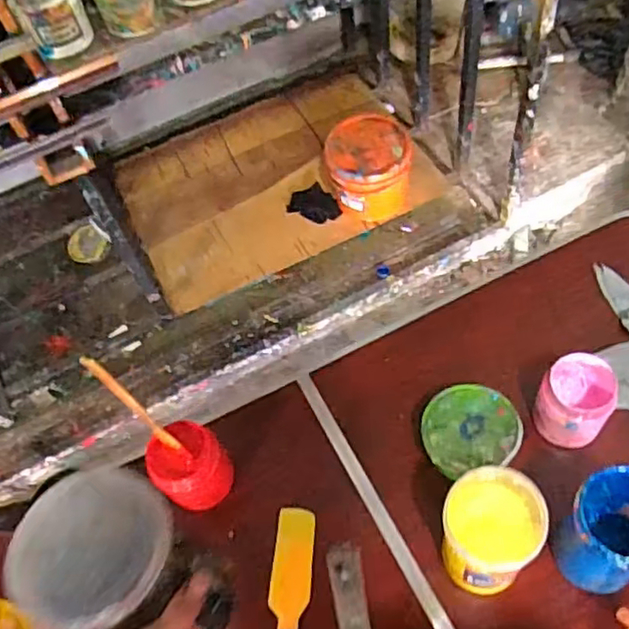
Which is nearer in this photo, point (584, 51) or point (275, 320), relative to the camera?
point (275, 320)

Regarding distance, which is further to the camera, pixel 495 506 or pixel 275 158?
pixel 275 158

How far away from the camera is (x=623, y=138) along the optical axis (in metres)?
1.789

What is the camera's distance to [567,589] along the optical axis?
683mm

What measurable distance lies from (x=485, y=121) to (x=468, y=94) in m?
0.355

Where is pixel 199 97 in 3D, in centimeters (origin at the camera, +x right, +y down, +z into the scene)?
(-36.0, -68.2, 213.1)

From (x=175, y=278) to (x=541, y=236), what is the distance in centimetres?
101.5

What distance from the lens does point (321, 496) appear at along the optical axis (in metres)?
0.791

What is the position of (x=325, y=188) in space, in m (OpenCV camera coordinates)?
(0.032, -0.345, 1.813)

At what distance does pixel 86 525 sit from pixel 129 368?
4.028 feet

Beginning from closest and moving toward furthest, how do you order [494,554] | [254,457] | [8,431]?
[494,554], [254,457], [8,431]

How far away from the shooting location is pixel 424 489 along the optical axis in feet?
2.605

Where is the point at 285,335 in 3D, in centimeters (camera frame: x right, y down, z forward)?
(-7.0, 5.5, 163.0)

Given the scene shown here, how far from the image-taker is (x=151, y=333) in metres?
1.669

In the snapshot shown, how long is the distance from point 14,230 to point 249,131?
734 mm

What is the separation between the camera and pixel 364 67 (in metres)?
2.064

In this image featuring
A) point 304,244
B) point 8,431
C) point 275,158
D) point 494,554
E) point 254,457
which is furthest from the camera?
point 275,158

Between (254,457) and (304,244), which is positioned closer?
(254,457)

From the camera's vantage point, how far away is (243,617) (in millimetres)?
718

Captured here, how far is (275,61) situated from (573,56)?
3.085ft

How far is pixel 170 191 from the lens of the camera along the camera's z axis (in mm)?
1872

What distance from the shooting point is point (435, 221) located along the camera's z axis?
1.751m

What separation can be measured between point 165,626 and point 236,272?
1377 mm
